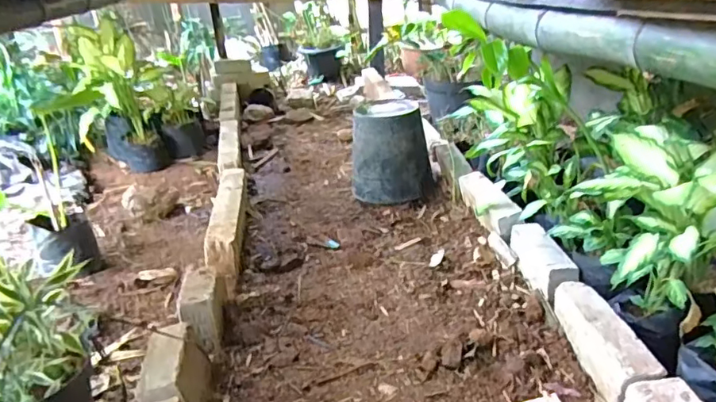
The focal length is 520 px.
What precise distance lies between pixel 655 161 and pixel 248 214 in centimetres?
137.8

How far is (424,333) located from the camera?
125.3 cm

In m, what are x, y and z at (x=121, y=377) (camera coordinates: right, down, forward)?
(-0.513, 0.389, 1.188)

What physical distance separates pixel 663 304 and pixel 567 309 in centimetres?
19.0

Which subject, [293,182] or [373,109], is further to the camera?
[293,182]

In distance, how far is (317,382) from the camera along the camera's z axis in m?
1.119

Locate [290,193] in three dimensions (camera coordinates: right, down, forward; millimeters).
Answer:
(-261, -27, 2106)

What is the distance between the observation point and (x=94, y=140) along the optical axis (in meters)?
2.538

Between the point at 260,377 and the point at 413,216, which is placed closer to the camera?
the point at 260,377

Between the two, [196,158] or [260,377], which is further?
[196,158]

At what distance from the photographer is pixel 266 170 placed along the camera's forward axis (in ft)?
7.773

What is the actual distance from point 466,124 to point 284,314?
1480 mm

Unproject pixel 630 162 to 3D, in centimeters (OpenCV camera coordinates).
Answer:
(53.0, -7.6, 97.6)

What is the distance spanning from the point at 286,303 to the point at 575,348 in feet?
2.399

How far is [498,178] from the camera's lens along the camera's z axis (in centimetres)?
169.1

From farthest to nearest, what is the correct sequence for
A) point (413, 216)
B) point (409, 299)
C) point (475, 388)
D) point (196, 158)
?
point (196, 158) → point (413, 216) → point (409, 299) → point (475, 388)

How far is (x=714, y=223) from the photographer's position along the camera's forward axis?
1.025 meters

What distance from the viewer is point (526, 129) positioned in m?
1.435

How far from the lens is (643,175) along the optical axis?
98.2cm

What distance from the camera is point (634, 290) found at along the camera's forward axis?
1144mm

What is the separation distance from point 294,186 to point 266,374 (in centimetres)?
112.5

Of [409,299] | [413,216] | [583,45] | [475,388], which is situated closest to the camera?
[583,45]

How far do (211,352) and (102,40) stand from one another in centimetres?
175.2
